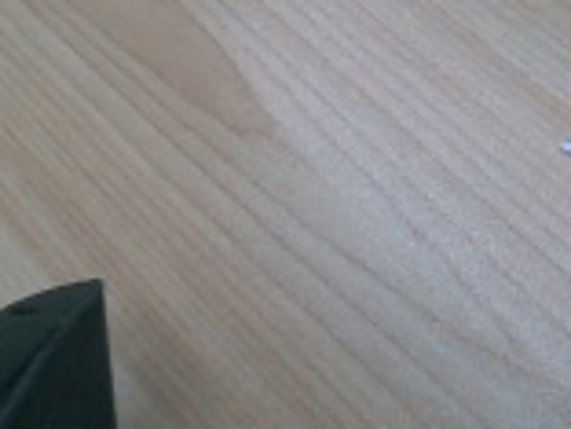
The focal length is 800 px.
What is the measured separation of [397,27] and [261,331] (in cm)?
5.9

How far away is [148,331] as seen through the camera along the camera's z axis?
4.31 inches

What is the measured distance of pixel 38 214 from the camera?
12.0 centimetres

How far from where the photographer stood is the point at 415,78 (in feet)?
0.425

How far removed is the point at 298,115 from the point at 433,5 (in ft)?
0.107

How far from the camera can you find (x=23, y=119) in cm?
13.0

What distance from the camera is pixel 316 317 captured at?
109 millimetres

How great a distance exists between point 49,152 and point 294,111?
0.038 metres

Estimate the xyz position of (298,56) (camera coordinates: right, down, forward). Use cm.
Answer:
(0.2, -2.6, 13.3)

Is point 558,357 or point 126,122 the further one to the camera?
point 126,122

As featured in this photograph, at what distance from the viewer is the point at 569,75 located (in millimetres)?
128

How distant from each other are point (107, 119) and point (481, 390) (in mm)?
71

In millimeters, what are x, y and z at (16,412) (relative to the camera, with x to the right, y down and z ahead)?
(-22, 16, 67)

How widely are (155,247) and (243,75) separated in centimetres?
3.4

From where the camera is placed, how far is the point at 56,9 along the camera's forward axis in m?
0.142

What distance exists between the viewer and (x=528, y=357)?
103mm

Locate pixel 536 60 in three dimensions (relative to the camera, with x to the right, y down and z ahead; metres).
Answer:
(0.041, -0.025, 0.130)

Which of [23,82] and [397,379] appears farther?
[23,82]

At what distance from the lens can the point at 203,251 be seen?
11.5 centimetres

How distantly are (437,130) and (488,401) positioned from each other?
4.4cm
